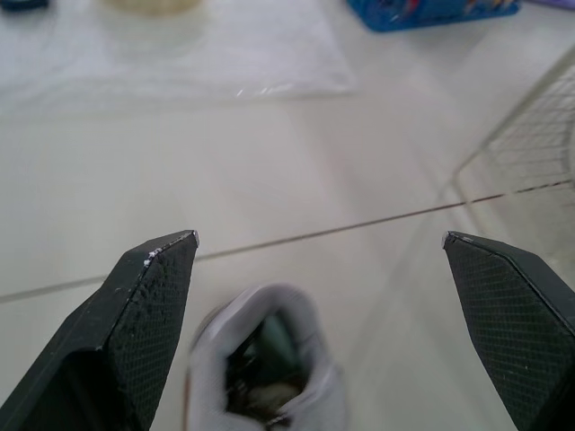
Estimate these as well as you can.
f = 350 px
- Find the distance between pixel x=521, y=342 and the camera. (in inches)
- About 2.7 in.
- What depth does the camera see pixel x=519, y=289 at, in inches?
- 2.7 in from the camera.
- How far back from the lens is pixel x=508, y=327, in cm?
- Approximately 7.2 cm.
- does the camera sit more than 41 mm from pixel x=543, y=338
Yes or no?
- Yes
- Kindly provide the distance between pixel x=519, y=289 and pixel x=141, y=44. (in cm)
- Around 30.5 cm, point to point.
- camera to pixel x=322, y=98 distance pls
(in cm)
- 28.5 cm, roughly.
